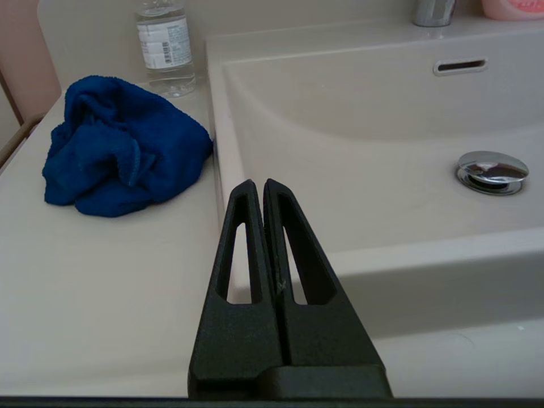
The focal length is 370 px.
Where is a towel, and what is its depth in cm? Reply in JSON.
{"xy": [122, 147], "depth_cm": 26.7}
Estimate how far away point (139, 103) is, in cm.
32.1
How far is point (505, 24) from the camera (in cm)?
47.1
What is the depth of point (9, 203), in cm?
34.0
